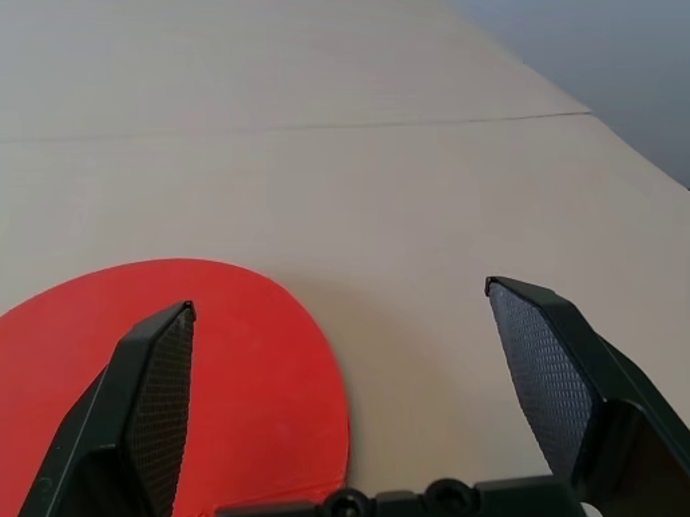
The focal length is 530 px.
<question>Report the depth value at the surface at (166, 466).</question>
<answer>Approximately 97 mm.</answer>
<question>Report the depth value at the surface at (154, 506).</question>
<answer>Approximately 88 mm.</answer>
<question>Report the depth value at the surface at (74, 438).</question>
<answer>Approximately 80 mm.</answer>
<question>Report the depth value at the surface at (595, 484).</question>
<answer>Approximately 88 mm.</answer>
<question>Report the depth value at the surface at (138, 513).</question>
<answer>Approximately 87 mm.</answer>
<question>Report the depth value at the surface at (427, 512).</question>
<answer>Approximately 61 mm.</answer>
